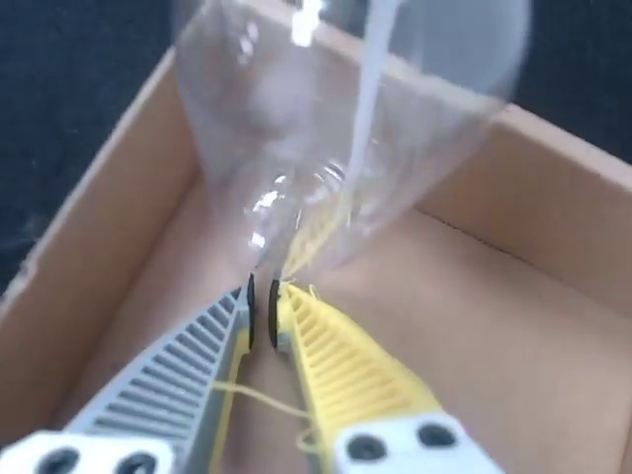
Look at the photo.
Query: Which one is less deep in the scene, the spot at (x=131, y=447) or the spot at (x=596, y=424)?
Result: The spot at (x=131, y=447)
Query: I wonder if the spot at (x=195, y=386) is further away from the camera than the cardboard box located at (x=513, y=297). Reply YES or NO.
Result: NO
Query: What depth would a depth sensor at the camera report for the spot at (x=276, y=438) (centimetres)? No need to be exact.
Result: 15 cm
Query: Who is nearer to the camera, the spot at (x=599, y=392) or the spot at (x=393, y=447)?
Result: The spot at (x=393, y=447)
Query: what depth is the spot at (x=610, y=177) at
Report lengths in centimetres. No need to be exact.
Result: 12 cm
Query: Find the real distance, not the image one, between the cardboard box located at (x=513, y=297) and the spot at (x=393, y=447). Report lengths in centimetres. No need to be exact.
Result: 12 cm
